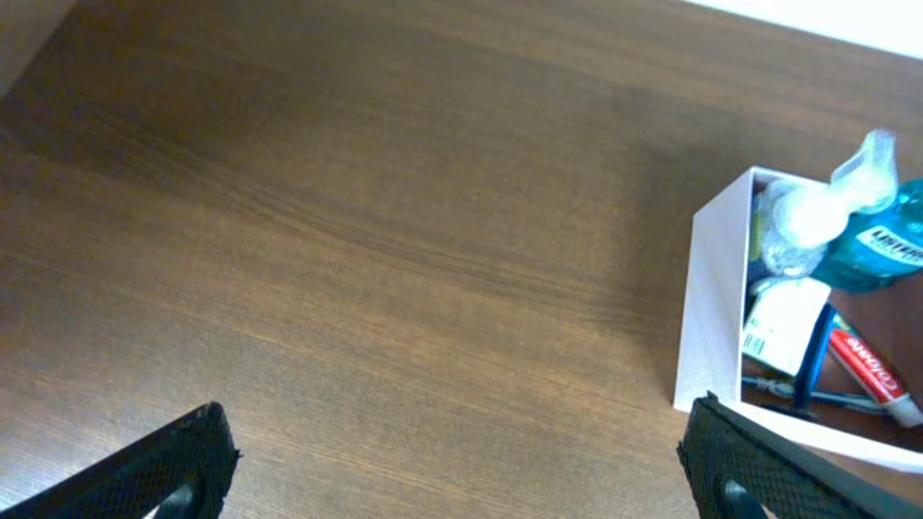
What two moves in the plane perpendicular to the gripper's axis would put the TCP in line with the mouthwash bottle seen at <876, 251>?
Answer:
Go 33.3 cm to the right and 8.5 cm down.
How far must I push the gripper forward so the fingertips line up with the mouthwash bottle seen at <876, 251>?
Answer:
26.8 cm ahead.
